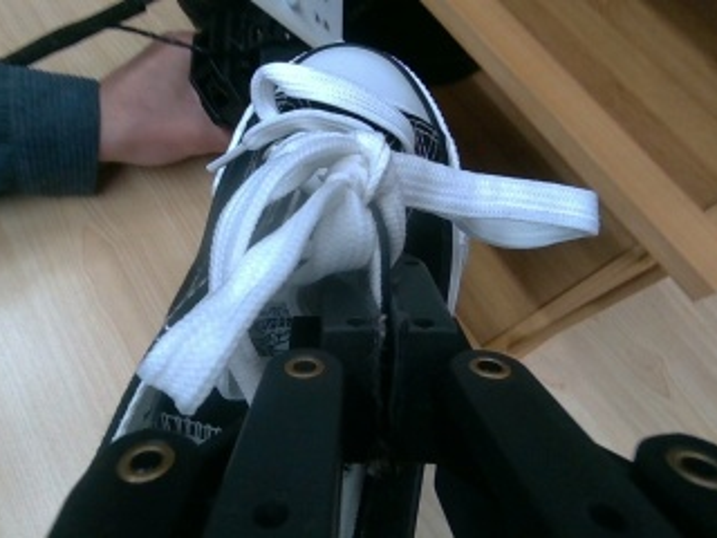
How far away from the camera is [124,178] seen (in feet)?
1.131

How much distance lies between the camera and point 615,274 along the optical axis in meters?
0.379

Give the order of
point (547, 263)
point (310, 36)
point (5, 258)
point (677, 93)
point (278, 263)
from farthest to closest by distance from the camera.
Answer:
point (547, 263) > point (5, 258) > point (310, 36) > point (677, 93) > point (278, 263)

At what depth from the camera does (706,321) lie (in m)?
0.386

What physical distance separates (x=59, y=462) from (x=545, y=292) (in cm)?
33.7

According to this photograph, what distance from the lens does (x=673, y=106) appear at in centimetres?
19.6

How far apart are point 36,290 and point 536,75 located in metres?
0.312

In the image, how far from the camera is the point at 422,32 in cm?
38.3

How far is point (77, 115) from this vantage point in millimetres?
272

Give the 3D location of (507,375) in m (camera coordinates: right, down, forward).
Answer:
(0.021, 0.015, 0.072)

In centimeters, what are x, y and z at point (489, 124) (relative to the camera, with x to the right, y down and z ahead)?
(11.0, -12.2, 42.1)

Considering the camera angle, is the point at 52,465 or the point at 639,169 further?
the point at 52,465

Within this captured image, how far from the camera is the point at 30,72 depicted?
26.5cm

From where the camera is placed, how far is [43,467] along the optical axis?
0.265 meters

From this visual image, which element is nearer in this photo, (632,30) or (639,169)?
(639,169)

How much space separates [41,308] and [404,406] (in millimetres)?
304

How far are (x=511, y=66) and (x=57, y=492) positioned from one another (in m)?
0.313

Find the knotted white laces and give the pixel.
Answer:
(339, 202)
